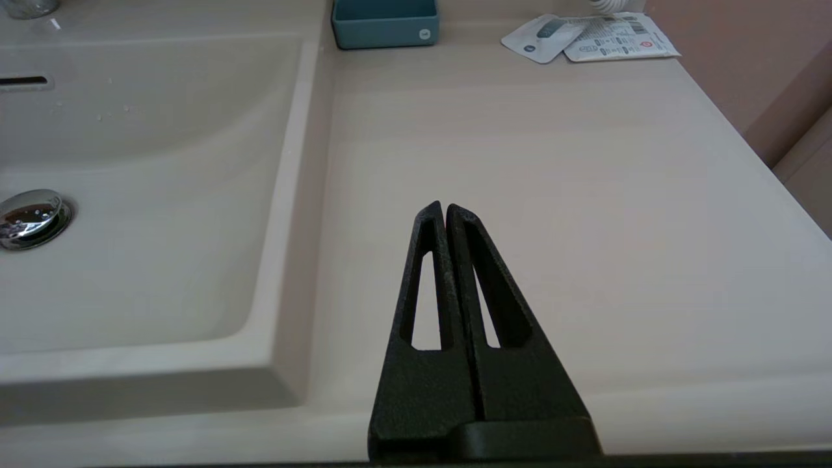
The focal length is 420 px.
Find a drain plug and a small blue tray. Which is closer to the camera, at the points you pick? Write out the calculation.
Drain plug: at (36, 213), depth ≈ 40.3 cm
Small blue tray: at (374, 23), depth ≈ 44.8 cm
Compare the depths: 40.3 < 44.8
Closer: drain plug
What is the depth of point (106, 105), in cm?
41.8
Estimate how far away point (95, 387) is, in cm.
21.0
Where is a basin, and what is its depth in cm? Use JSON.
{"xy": [157, 303], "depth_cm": 33.3}
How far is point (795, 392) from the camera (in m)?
0.239
